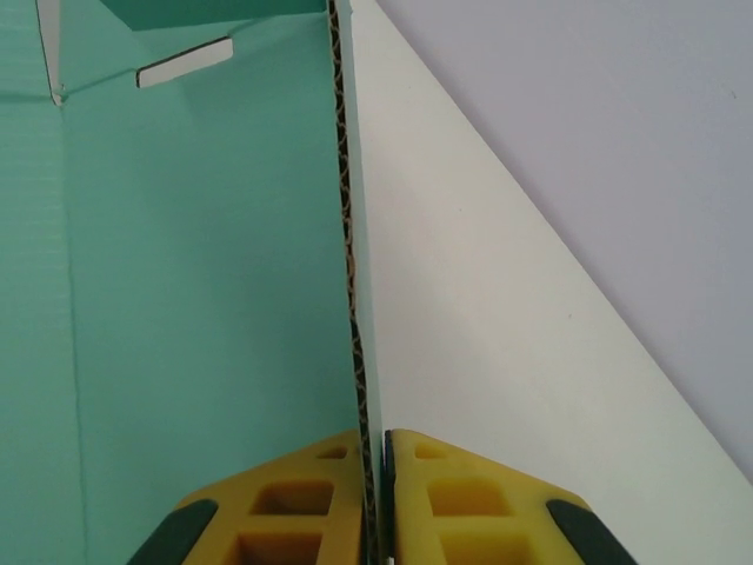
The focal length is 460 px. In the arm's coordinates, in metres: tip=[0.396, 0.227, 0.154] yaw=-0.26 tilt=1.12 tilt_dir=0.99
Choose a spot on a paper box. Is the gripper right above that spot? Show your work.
Paper box: at (181, 338)
Going straight down, the gripper lands at: (205, 517)
Error right in the picture ≈ -0.031 m
Error up in the picture ≈ 0.058 m
Picture right, in the arm's axes = (cos(yaw), sin(yaw)) = (cos(-0.26), sin(-0.26)) = (0.966, -0.257)
Picture up, in the arm's axes = (-sin(yaw), cos(yaw)) = (0.257, 0.966)
Move = error right × picture right + error up × picture up = -0.031 × (0.966, -0.257) + 0.058 × (0.257, 0.966) = (-0.015, 0.064) m
Goal = tip + move = (0.396, 0.227) + (-0.015, 0.064) = (0.381, 0.291) m
Distance to move = √((-0.015)² + 0.064²) = 0.066 m
Lined up (within 0.02 m)? 0.066 ≥ 0.02, so no
